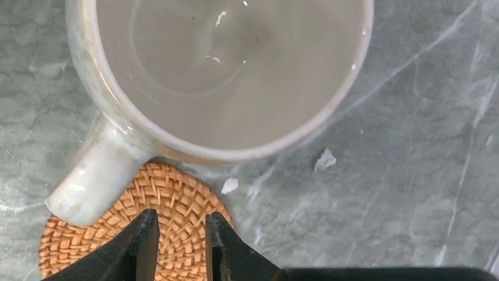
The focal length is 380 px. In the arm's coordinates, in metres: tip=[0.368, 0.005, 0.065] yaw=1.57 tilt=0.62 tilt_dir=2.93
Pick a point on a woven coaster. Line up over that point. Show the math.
Woven coaster: at (181, 199)
Going straight down, the gripper lands at: (175, 176)
Gap right in the picture ≈ 0.004 m
Gap up in the picture ≈ -0.013 m
Picture right, in the arm's axes = (cos(yaw), sin(yaw)) = (cos(1.57), sin(1.57)) = (0.001, 1.000)
Picture up, in the arm's axes = (-sin(yaw), cos(yaw)) = (-1.000, 0.001)
Move = gap right × picture right + gap up × picture up = 0.004 × (0.001, 1.000) + (-0.013) × (-1.000, 0.001) = (0.013, 0.004) m
New position = tip + move = (0.368, 0.005) + (0.013, 0.004) = (0.381, 0.009) m
Distance to move = √(0.013² + 0.004²) = 0.014 m
Lined up already (within 0.02 m)? 0.014 < 0.02, so yes
